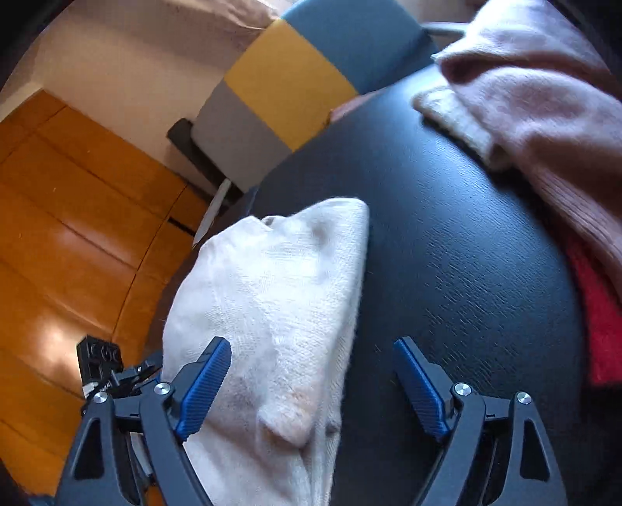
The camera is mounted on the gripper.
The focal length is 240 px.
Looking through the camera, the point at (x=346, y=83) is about 62.3 cm away.
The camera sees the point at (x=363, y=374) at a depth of 13.1 cm.
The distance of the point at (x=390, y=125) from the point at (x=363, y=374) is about 27.5 cm.
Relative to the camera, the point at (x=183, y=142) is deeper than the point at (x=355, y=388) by 91.2 cm.
